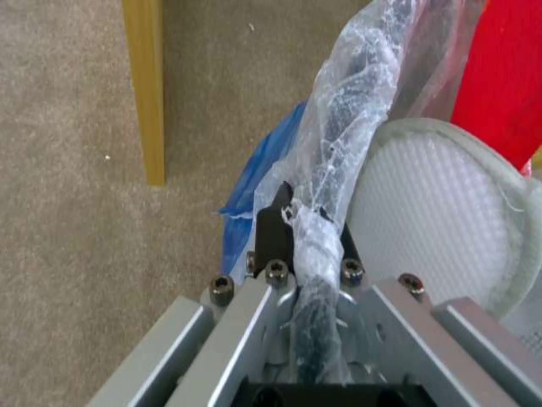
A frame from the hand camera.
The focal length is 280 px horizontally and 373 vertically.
Judge whether the spot at pixel (x=184, y=147) lies more than 20 cm away from the camera.
A: No B: Yes
=> B
What's the distance from my viewpoint to the spot at pixel (x=106, y=317)?
A: 55 cm B: 33 cm
=> B
Is the spot at pixel (x=466, y=379) nearer to the camera than the spot at pixel (x=192, y=139), or the other way round?
A: the spot at pixel (x=192, y=139) B: the spot at pixel (x=466, y=379)
=> B
Depth reading at the spot at pixel (x=60, y=250)?
A: 50 cm B: 108 cm C: 34 cm D: 73 cm
=> C
From this vantage point, how far off is the spot at pixel (x=43, y=155)?
A: 79 cm B: 37 cm C: 54 cm
=> B
